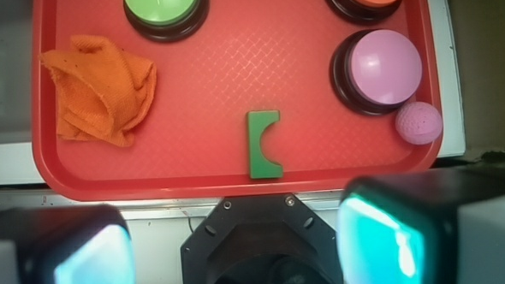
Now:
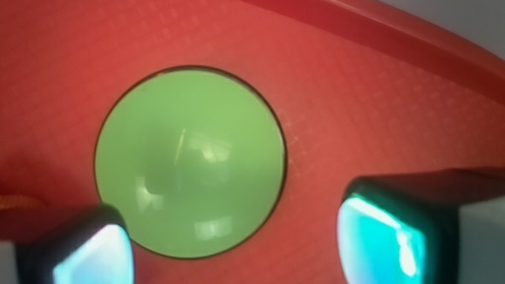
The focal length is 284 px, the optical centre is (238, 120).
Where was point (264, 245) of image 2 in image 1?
[213, 31]
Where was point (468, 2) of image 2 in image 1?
out of view
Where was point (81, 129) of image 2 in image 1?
[114, 11]
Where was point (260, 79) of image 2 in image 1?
out of view
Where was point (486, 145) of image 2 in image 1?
out of view
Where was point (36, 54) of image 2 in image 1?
out of view
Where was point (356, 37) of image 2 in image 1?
out of view
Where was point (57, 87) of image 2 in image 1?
out of view
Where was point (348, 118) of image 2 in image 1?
out of view
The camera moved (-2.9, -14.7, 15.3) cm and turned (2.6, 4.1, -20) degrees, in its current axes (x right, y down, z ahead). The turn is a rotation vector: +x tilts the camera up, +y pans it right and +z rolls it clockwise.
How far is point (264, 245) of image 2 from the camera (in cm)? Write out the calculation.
In image 1: (213, 31)
Lens distortion: small
Without the rotation = (213, 31) rotated by (-2.6, -4.1, 20) degrees = (223, 38)
Disparity in y = 38 - 245 = -207 px
Pixels from centre = 38 - 120 = -82 px
Depth = (focal length × move down - pixels from centre × move ahead) / disparity = (284 × (-14.7) - (-82) × 15.3) / (-207) = (-4174.8 - (-1254.6)) / (-207) = -2920.2 / (-207) = 14.1 cm
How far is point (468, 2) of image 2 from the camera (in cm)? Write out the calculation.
In image 1: out of view, so can't triangulate
Depth ≈ 16.8 cm
